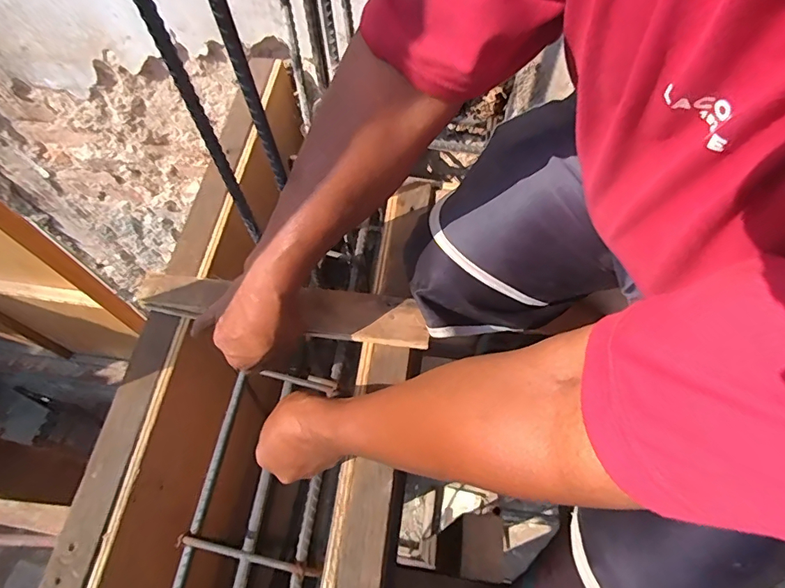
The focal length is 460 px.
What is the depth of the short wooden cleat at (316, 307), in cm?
52.4
